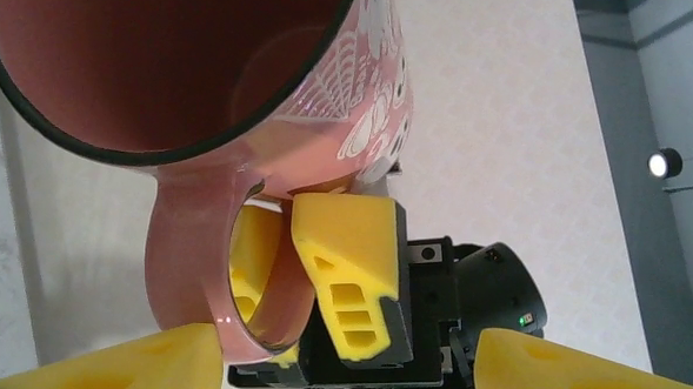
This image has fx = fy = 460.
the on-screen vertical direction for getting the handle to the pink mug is up
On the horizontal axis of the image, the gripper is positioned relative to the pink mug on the right.
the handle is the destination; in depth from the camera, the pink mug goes closer
